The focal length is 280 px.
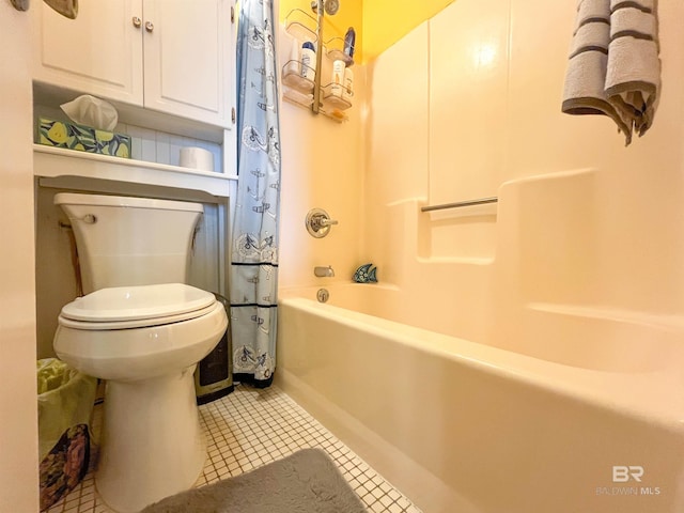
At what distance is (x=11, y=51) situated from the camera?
0.36 m

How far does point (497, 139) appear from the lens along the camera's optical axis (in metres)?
1.19

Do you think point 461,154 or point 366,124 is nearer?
point 461,154

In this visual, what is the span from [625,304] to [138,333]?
52.8 inches

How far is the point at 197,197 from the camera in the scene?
4.19 feet

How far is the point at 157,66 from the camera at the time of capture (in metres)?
1.00

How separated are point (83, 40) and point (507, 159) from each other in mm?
1567

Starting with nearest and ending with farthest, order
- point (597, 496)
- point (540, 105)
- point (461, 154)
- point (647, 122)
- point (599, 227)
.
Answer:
point (597, 496)
point (647, 122)
point (599, 227)
point (540, 105)
point (461, 154)

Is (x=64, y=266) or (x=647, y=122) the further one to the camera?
(x=64, y=266)

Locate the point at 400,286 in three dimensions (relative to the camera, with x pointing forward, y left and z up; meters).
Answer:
(1.51, -0.32, -0.17)

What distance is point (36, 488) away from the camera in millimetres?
403

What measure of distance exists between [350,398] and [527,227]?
0.89 meters

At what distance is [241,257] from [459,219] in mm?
1030

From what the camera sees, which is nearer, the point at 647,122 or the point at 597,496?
the point at 597,496

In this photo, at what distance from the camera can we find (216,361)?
116 centimetres

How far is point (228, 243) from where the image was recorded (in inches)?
50.4

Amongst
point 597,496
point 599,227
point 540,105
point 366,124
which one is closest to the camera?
point 597,496

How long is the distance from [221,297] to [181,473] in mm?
646

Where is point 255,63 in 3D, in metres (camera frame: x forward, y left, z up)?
(1.18, 0.37, 0.83)

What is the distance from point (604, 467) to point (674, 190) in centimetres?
83

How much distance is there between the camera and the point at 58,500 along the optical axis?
0.67 meters

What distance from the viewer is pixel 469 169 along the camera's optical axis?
1.29 m

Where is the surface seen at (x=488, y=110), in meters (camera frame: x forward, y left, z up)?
(1.22, -0.65, 0.64)
